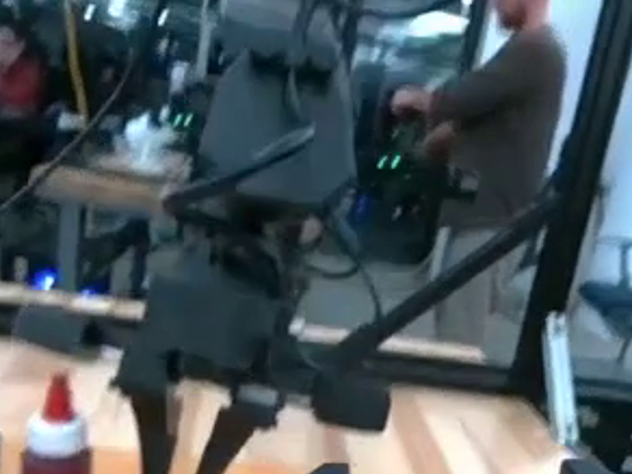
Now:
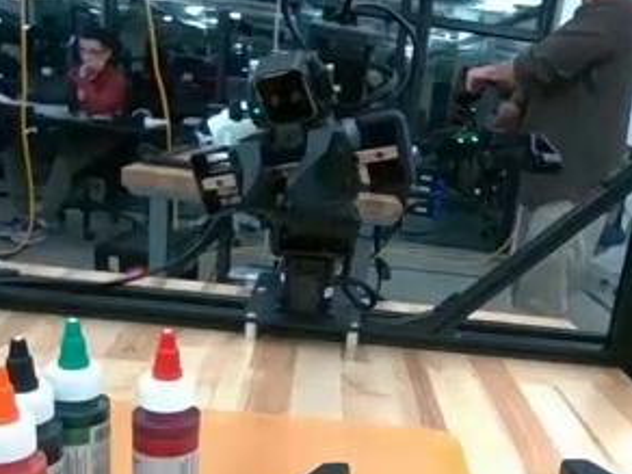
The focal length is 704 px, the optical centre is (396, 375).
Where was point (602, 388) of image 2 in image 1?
[506, 420]
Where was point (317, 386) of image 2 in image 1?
hidden
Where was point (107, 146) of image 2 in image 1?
[17, 140]
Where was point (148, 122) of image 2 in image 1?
[63, 120]
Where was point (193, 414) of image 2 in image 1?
[85, 456]
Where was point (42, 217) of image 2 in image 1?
out of view
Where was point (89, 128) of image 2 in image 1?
out of view
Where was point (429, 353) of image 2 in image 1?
hidden
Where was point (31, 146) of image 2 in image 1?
out of view
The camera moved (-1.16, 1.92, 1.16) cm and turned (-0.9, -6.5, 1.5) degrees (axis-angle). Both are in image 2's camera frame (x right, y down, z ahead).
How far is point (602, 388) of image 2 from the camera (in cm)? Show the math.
In image 1: (506, 420)
Lens distortion: small
Without the rotation = (506, 420) rotated by (0.9, 6.5, -1.5) degrees = (591, 406)
Shift in y = 406 - 388 = 18 px
Pixels from centre = 406 - 375 = 31 px
Depth = (focal length * move down - pixels from centre * move ahead) / shift = (704 * 1.92 - 31 * 1.16) / 18 = (1351.68 - 35.96) / 18 = 1315.72 / 18 = 73.1 cm
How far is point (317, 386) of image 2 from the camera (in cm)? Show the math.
In image 1: hidden, so can't triangulate
Depth by eye ~ 64.0 cm
